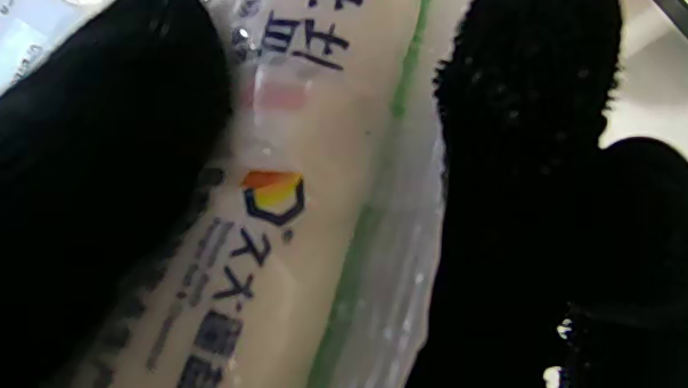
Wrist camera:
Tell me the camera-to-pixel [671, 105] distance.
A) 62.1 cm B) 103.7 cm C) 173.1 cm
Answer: A) 62.1 cm
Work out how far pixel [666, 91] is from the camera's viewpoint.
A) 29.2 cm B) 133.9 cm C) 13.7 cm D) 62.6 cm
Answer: D) 62.6 cm
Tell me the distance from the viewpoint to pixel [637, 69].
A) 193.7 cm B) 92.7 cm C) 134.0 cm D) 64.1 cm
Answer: D) 64.1 cm
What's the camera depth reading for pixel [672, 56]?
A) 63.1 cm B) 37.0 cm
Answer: A) 63.1 cm
